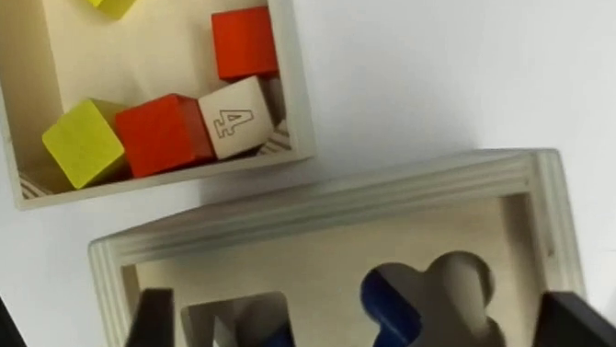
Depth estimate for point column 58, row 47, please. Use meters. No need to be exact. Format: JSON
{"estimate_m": 0.35}
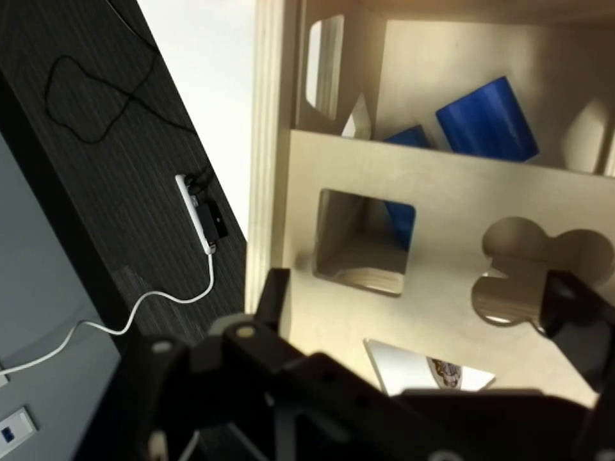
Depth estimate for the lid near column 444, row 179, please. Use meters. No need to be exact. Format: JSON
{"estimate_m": 0.15}
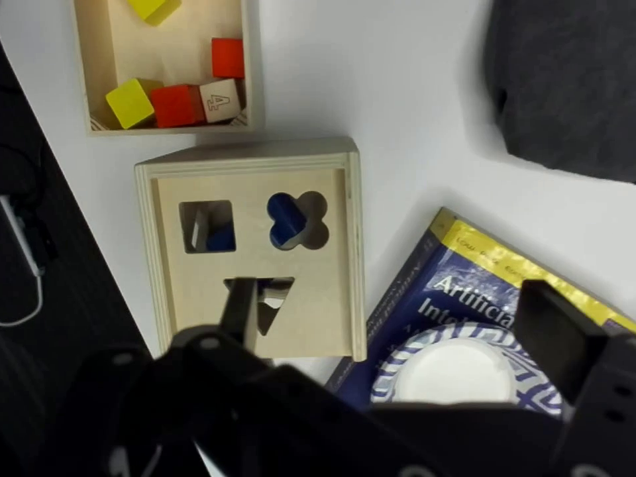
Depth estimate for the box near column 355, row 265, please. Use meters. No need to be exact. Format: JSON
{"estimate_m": 0.31}
